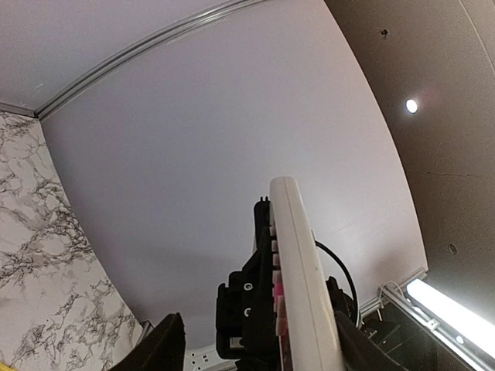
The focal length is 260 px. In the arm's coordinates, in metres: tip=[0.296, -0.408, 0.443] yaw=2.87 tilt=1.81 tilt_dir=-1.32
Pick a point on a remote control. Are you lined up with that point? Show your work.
Remote control: at (298, 293)
Going straight down, the gripper lands at: (255, 326)
Gap right in the image ≈ -0.008 m (measured parallel to the ground, though from here the point appears right of the landing spot)
Gap up in the image ≈ -0.009 m (measured parallel to the ground, though from here the point appears above the landing spot)
Image right, in the arm's axes = (cos(yaw), sin(yaw)) = (cos(2.87), sin(2.87)) = (-0.963, 0.268)
Image up, in the arm's axes = (-sin(yaw), cos(yaw)) = (-0.268, -0.963)
Move = gap right * image right + gap up * image up = -0.008 * (-0.963, 0.268) + (-0.009) * (-0.268, -0.963) = (0.010, 0.007) m
Target = tip + move = (0.296, -0.408) + (0.010, 0.007) = (0.306, -0.401) m
Distance to move = sqrt(0.010^2 + 0.007^2) = 0.012 m
Lined up (within 0.02 m)? 0.012 < 0.02, so yes
